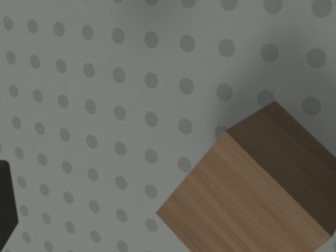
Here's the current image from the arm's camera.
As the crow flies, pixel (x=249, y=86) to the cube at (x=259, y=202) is 41mm.
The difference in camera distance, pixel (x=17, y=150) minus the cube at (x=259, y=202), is 93mm.
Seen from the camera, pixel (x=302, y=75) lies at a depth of 125mm.
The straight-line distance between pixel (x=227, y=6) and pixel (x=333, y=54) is 32mm.
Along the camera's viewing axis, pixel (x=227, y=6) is 132mm out.
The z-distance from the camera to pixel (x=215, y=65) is 139mm.
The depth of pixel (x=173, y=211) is 120mm.
